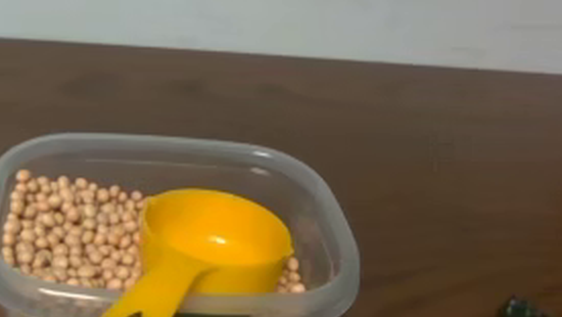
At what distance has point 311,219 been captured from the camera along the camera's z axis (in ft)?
1.051

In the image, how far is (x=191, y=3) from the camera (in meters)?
0.600

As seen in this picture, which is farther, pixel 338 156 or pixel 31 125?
pixel 338 156

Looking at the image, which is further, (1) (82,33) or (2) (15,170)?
(1) (82,33)

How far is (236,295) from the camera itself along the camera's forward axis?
0.252 metres

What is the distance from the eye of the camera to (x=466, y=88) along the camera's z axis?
26.25 inches

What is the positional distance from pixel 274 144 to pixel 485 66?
30.5 centimetres

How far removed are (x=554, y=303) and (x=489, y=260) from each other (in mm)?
42

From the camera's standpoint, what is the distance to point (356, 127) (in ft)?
1.824

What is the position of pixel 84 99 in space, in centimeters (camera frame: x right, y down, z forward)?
(-15.4, -4.7, 50.5)

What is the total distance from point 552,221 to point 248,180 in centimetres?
24.9

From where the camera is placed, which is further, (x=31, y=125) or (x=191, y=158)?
(x=31, y=125)

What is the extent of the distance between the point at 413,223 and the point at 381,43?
10.56 inches

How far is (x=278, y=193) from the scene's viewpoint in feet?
1.119

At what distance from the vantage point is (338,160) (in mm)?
504

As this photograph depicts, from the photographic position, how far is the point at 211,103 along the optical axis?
54.1cm

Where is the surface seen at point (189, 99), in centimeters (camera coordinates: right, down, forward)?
(-7.6, -4.8, 54.1)
